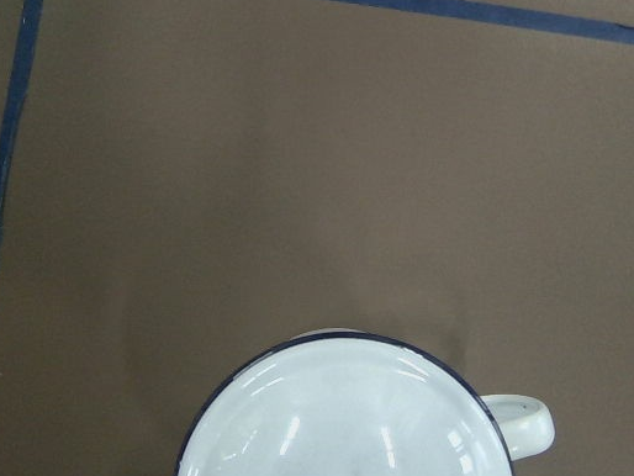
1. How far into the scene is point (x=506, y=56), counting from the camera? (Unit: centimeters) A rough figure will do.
The depth is 29 centimeters.
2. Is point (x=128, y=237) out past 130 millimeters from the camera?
yes
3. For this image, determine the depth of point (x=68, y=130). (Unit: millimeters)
About 291 millimeters.
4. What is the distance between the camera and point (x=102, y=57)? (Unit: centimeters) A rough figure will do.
Roughly 29 centimeters from the viewpoint.
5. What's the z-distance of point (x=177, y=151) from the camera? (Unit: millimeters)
It's roughly 290 millimeters from the lens.
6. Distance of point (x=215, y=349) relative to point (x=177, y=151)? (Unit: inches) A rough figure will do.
~4 inches
